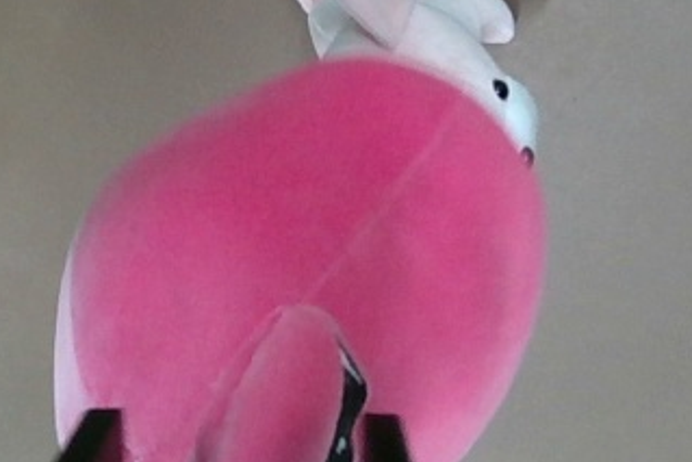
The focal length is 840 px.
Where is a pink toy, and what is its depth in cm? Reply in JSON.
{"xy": [317, 259], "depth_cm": 17.5}
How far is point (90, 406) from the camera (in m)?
0.168
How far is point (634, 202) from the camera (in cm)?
54.0
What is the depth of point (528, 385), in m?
0.650
